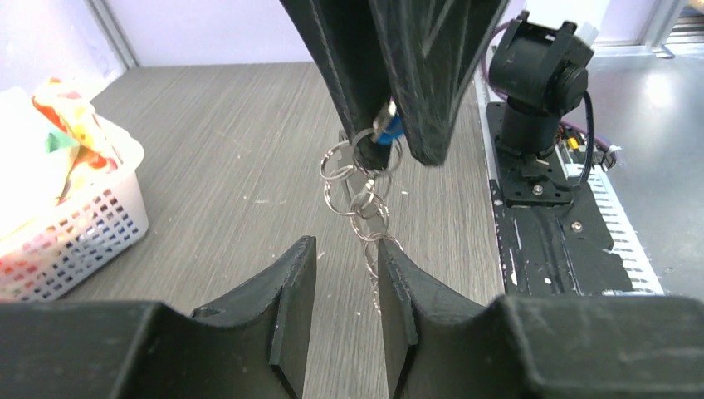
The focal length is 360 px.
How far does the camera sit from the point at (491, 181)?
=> 0.419 metres
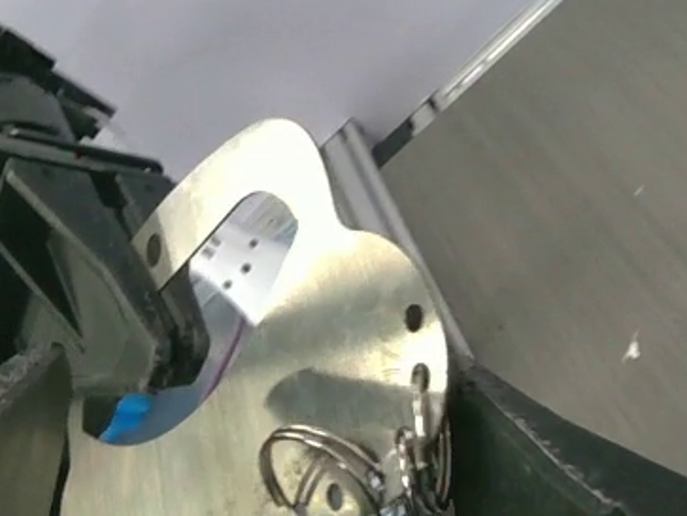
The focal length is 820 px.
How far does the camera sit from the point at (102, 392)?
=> 0.181 metres
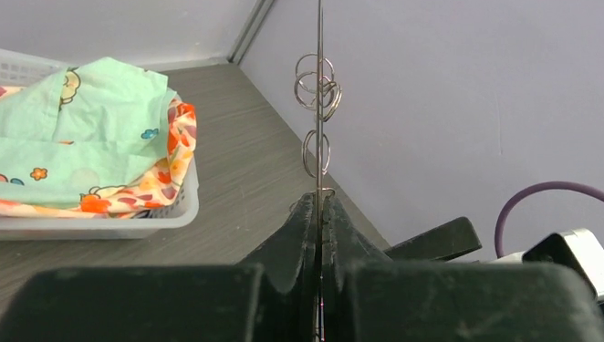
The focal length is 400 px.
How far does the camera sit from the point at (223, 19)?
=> 0.874 metres
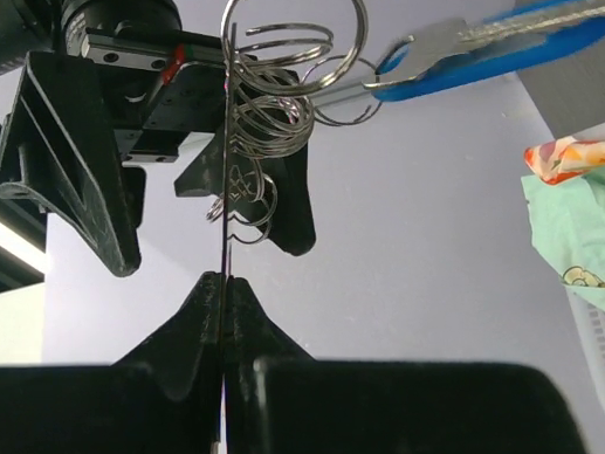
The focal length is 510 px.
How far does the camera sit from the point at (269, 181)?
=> 0.209 metres
